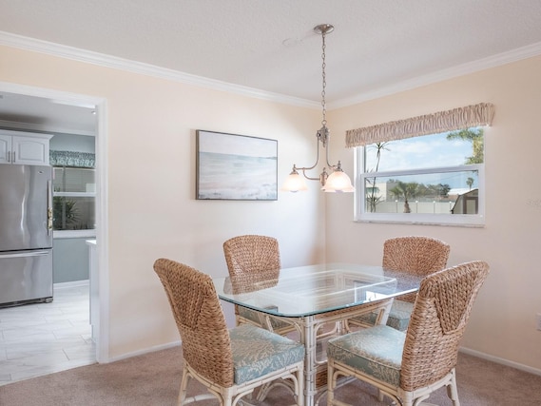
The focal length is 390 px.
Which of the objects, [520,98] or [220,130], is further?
[220,130]

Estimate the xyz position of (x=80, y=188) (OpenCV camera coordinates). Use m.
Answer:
(-2.95, -0.22, 5.93)

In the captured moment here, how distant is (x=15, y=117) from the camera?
4931 millimetres

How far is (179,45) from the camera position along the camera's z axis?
2.73 meters

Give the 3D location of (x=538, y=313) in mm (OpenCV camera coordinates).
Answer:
(1915, 789, 2842)

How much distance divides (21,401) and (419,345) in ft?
7.80

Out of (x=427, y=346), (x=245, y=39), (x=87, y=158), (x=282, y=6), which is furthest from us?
(x=87, y=158)

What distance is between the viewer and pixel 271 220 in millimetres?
3994

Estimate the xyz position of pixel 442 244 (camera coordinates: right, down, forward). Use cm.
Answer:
(128, 31, 293)

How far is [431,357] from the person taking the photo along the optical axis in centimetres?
178

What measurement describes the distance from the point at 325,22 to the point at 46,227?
169 inches

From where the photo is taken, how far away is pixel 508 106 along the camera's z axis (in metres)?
3.00

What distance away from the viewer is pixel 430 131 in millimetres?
3412

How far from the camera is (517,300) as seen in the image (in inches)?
116

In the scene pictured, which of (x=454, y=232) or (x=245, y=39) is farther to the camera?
(x=454, y=232)

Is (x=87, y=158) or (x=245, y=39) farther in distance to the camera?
(x=87, y=158)

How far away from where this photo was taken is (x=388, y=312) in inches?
102

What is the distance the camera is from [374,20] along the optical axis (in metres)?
2.39

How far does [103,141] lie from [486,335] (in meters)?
3.35

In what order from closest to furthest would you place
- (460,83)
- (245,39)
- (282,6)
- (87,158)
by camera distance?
(282,6) → (245,39) → (460,83) → (87,158)

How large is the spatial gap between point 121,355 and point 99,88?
2.08 metres

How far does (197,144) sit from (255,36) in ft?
3.83

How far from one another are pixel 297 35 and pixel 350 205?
2082 millimetres
